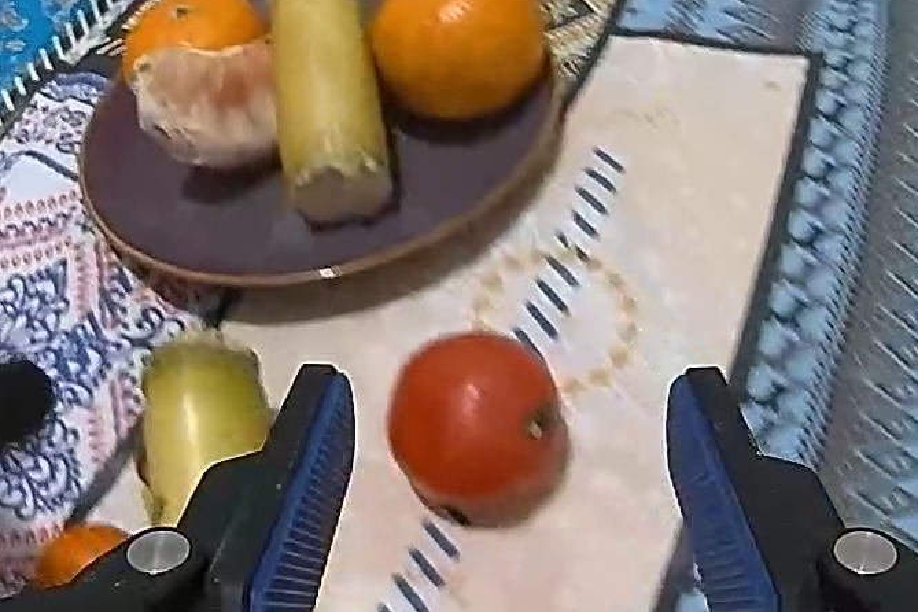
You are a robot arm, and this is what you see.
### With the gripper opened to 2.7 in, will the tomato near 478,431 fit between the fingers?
Yes.

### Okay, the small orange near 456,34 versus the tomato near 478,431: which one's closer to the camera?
tomato

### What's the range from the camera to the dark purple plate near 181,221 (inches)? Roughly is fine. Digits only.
12

